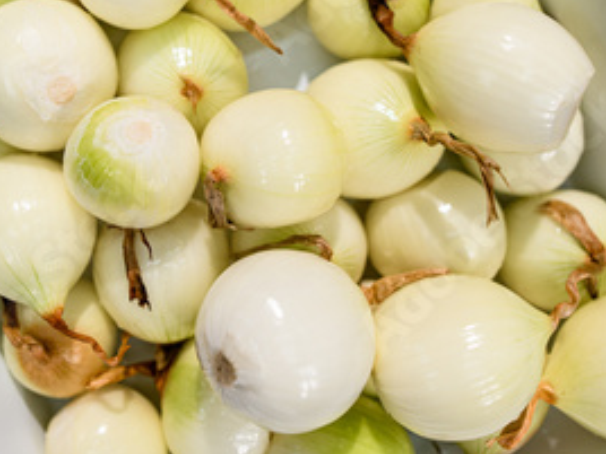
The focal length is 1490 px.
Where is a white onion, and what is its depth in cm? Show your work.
Pixel: (500, 75)
Edge pixels: (412, 41), (577, 102)
Size in the image = √((577 − 412)² + (102 − 41)²) = 176 px
Actual size ≈ 7.3 cm
Depth = focal length × actual size ÷ size in the image = 1490 × 7.3 ÷ 176 = 61.8 cm
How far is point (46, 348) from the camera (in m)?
0.64
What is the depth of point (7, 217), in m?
0.63
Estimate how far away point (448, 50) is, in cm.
62.8
